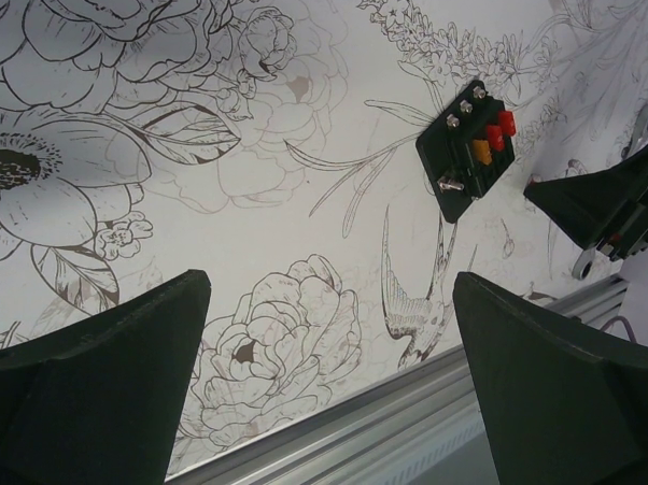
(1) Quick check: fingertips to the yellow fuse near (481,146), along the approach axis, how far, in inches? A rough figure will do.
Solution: 5 inches
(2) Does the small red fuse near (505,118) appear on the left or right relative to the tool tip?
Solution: right
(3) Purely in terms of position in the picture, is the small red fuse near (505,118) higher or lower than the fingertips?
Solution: higher
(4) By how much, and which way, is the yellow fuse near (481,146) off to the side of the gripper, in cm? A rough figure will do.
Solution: right: 10 centimeters
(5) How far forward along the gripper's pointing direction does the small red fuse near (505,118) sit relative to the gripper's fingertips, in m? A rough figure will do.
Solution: 0.16 meters
